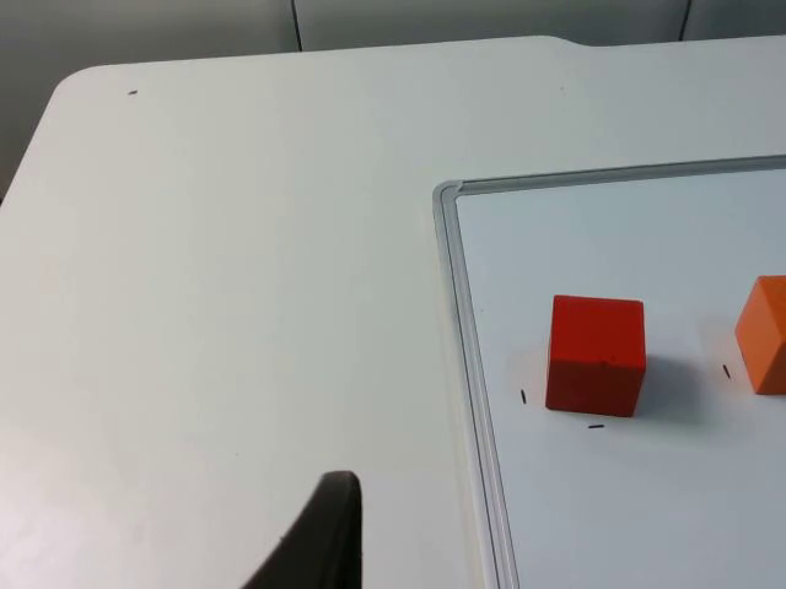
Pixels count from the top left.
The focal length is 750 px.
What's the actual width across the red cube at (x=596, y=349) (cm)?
5.0cm.
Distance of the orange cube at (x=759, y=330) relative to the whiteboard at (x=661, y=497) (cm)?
11.6cm.
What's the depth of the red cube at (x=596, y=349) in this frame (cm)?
41.2cm.
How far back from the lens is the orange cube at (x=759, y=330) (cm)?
44.0cm.
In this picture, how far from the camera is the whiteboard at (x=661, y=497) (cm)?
40.9cm.
